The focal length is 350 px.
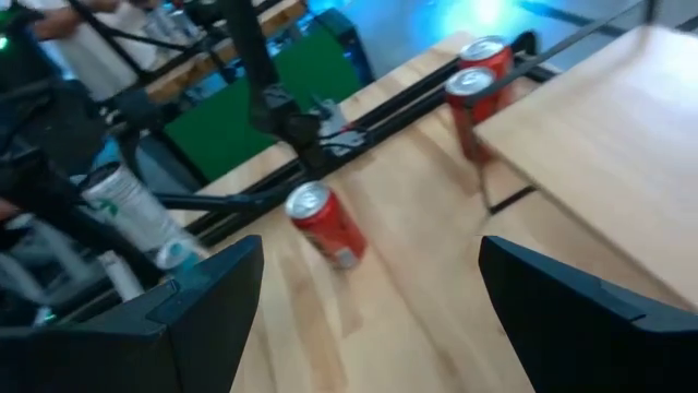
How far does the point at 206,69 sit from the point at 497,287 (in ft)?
5.254

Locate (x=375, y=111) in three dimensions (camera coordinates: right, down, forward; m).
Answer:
(0.053, -0.153, 0.663)

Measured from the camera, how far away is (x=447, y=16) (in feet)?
8.309

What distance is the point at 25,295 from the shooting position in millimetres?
1428

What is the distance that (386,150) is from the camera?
612 mm

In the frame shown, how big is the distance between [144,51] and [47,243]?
3.186 feet

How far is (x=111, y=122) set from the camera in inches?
15.89

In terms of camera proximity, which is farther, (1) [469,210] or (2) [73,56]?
(2) [73,56]

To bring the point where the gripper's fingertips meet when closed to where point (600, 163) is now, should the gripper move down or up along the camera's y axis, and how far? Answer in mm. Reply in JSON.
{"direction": "up", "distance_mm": 42}

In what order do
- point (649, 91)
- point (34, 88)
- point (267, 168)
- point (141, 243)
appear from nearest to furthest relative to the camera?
point (649, 91) < point (34, 88) < point (141, 243) < point (267, 168)

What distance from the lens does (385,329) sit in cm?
41.5

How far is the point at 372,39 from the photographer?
2.801 m

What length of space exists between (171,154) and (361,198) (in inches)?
53.22

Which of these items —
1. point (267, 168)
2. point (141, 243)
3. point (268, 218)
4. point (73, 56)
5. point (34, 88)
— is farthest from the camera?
point (73, 56)

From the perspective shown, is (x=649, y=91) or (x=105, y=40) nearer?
(x=649, y=91)

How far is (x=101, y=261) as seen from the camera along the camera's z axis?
58.3 cm

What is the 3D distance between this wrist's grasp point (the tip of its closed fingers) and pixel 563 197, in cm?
22.2

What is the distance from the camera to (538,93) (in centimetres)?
34.5

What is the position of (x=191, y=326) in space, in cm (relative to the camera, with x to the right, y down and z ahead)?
(-2.9, 2.4, 6.5)

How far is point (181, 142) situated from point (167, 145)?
82 millimetres

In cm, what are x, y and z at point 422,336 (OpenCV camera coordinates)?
(8.3, 15.7, 39.2)

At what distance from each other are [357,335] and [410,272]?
0.330 ft

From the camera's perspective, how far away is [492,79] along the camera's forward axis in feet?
1.396

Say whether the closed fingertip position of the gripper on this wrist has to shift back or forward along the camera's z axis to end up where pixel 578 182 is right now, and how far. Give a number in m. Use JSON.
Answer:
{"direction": "forward", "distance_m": 0.161}

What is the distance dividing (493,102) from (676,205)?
240 millimetres

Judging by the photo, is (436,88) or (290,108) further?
(436,88)

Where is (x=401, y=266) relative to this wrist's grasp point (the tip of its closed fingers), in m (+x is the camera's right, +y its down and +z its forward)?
(0.060, 0.074, 0.348)
